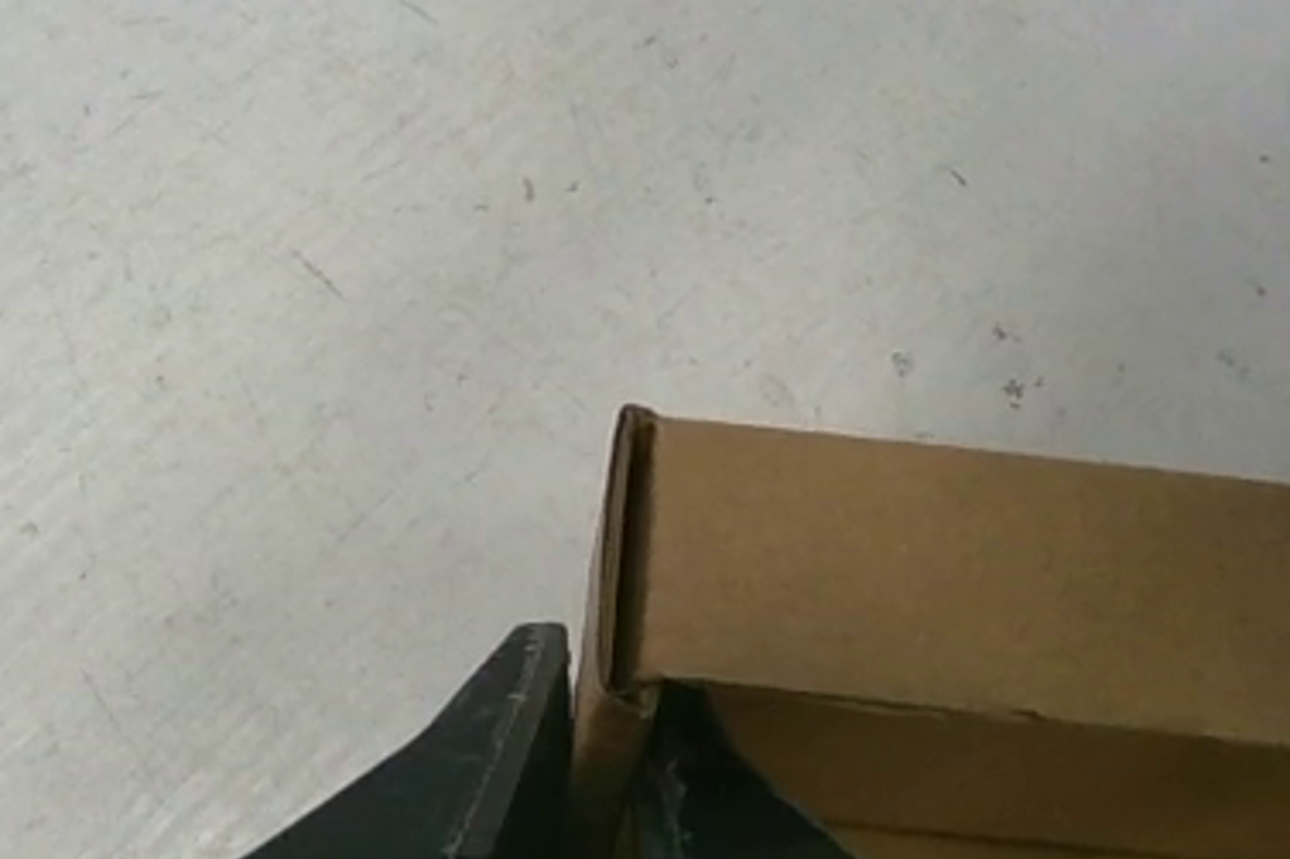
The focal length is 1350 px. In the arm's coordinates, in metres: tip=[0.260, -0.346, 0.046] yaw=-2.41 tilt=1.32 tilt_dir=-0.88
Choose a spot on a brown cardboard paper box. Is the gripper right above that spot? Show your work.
Brown cardboard paper box: pixel (1141, 686)
Spot straight below the gripper: (597, 669)
Gap right in the picture ≈ 0.038 m
Gap up in the picture ≈ -0.014 m
Picture right, in the arm's axes = (cos(yaw), sin(yaw)) = (cos(-2.41), sin(-2.41)) = (-0.744, -0.668)
Picture up, in the arm's axes = (-sin(yaw), cos(yaw)) = (0.668, -0.744)
Move = gap right × picture right + gap up × picture up = 0.038 × (-0.744, -0.668) + (-0.014) × (0.668, -0.744) = (-0.038, -0.015) m
Goal = tip + move = (0.260, -0.346) + (-0.038, -0.015) = (0.222, -0.361) m
Distance to move = √((-0.038)² + (-0.015)²) = 0.041 m
Lined up (within 0.02 m)? 0.041 ≥ 0.02, so no
